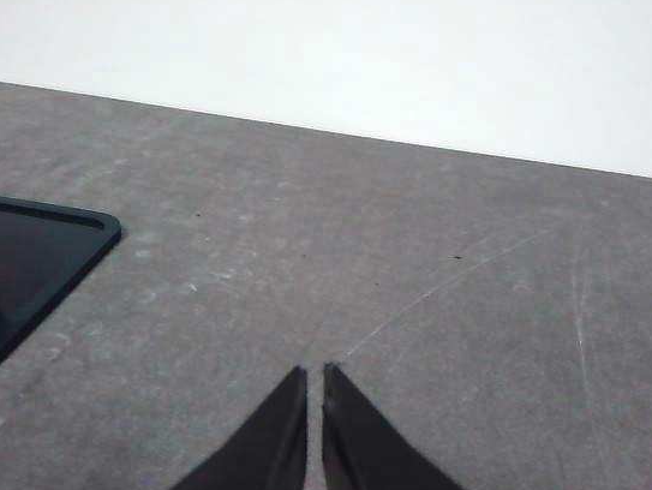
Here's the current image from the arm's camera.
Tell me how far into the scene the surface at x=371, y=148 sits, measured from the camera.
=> about 686 mm
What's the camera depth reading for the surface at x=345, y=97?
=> about 699 mm
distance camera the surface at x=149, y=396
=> about 287 mm
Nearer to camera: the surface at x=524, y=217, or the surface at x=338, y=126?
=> the surface at x=524, y=217
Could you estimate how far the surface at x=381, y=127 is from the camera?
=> about 711 mm
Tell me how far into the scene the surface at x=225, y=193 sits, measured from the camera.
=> about 520 mm
